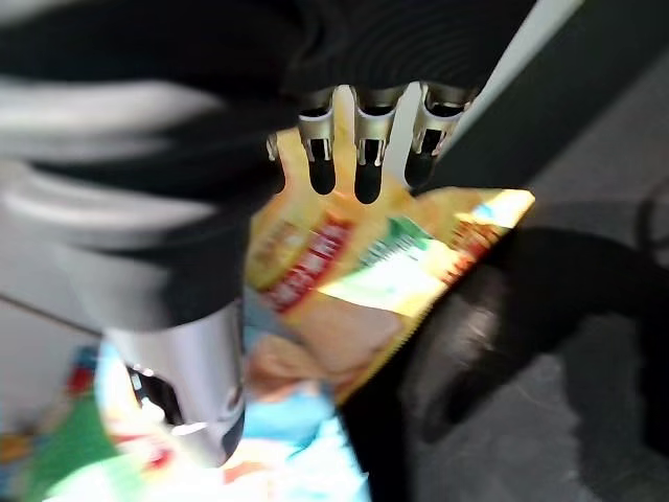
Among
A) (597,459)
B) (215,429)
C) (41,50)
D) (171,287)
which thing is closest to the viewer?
(41,50)

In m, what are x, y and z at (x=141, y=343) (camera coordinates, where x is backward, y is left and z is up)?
(-0.066, 0.035, -0.015)

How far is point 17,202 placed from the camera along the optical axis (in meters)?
0.047

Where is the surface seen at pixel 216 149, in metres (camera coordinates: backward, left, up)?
(-0.049, 0.015, 0.017)

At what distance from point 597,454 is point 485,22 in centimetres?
16.9

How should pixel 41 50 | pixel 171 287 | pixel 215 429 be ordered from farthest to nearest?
pixel 215 429, pixel 171 287, pixel 41 50

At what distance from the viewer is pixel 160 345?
0.217ft

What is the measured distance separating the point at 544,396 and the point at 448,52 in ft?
0.518

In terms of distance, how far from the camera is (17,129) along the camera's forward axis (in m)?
0.041

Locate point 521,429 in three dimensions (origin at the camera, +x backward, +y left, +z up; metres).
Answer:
(-0.158, -0.096, -0.077)

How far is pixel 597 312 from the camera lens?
151mm

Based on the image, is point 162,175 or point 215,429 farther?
point 215,429

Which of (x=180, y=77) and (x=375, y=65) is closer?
(x=180, y=77)

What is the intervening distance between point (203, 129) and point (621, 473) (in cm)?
19.3

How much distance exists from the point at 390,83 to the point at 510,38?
25 mm

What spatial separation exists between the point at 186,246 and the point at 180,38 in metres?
0.029

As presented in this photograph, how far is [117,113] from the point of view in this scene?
0.041 metres

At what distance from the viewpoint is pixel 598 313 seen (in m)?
0.150

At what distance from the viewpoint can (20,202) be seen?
0.047 metres

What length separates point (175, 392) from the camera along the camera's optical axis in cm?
7.4

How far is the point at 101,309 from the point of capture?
6.1 cm

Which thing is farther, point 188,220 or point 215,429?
point 215,429

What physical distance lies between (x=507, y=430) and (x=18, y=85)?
20.4cm
